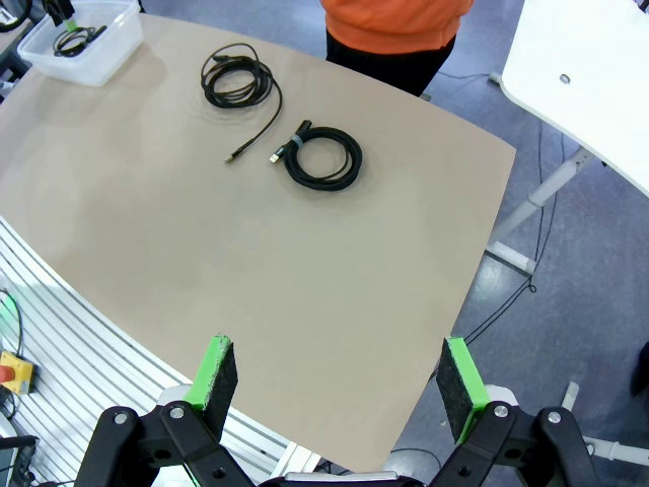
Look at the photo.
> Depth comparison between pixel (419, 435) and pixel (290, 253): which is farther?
Looks like pixel (419, 435).
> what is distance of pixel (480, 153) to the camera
The depth is 23.2 in.
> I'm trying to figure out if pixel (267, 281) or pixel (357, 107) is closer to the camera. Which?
The closer one is pixel (267, 281).
